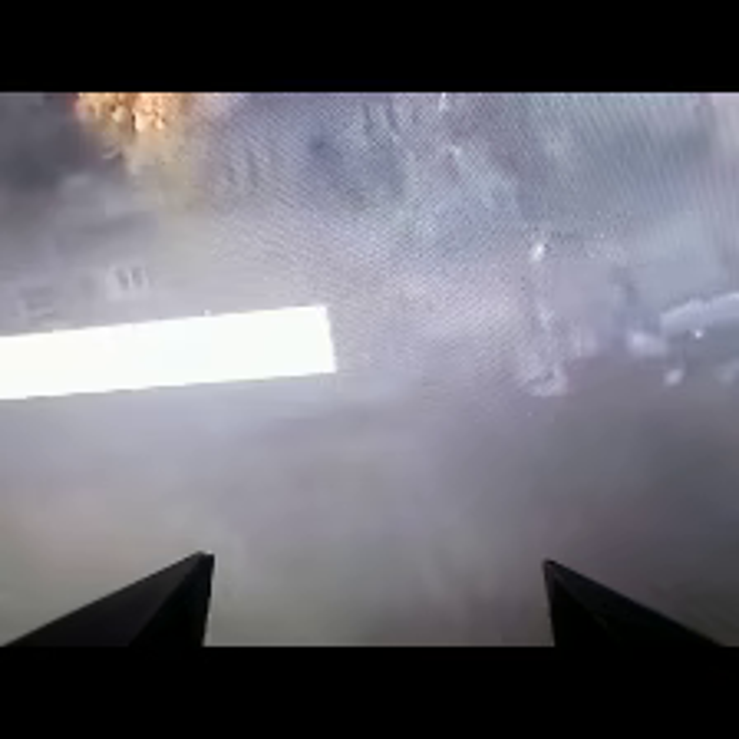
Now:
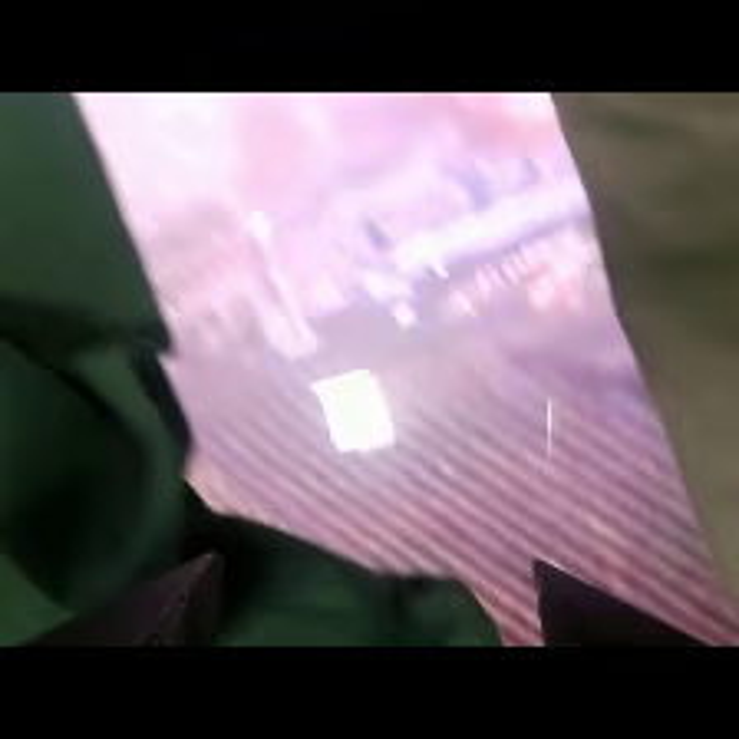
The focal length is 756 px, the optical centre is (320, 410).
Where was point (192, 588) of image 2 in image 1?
on the gripper
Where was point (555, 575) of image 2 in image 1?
on the gripper
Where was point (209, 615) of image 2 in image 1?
on the gripper
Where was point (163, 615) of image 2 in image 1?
on the gripper
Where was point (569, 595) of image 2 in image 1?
on the gripper
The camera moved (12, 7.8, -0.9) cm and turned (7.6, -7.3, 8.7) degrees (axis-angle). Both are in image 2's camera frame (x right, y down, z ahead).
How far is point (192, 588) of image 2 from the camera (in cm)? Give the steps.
Same point in image 1: it moves with the camera, so can't triangulate
Depth by eye ≈ 14.3 cm
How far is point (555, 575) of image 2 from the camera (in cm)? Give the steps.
Same point in image 1: it moves with the camera, so can't triangulate
Depth by eye ≈ 15.1 cm
